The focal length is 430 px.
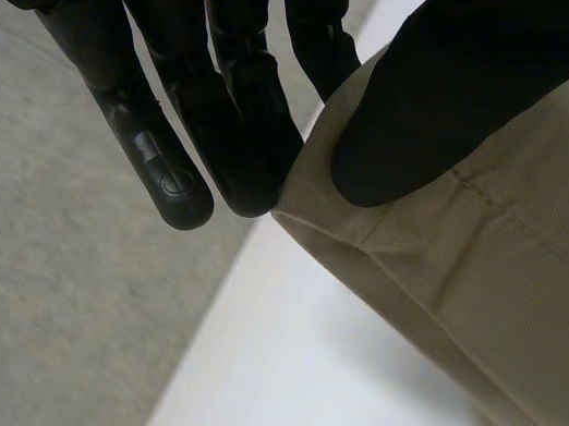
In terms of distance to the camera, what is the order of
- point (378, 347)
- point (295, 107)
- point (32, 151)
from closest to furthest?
point (378, 347), point (32, 151), point (295, 107)

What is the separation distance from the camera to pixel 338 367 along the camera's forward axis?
0.887 feet

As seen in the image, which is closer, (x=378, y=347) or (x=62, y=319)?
(x=378, y=347)

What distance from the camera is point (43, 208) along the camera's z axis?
505 mm

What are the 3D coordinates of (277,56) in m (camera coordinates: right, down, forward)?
(-0.010, -0.225, 0.616)

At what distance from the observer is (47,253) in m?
0.507

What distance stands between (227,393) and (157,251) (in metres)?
0.231

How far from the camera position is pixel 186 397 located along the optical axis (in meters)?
0.475

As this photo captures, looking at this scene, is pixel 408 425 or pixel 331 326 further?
pixel 331 326

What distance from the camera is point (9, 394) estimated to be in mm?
492

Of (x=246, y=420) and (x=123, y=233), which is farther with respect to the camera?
(x=123, y=233)

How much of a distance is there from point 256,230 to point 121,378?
0.253 m

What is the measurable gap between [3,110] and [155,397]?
38.9 cm

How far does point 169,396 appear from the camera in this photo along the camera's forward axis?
532 millimetres

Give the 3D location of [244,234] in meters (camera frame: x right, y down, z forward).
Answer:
(-0.055, 0.030, 0.598)

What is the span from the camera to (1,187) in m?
0.490

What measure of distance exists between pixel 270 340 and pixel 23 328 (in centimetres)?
31.7

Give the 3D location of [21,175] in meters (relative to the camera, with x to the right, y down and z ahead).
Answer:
(-0.301, -0.042, 0.497)

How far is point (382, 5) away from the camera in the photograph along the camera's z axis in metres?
0.637

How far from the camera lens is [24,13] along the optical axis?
1.637 feet

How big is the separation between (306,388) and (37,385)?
382 mm

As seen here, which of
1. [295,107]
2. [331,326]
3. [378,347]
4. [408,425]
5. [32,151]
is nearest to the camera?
[408,425]

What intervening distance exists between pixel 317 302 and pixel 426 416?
148 millimetres
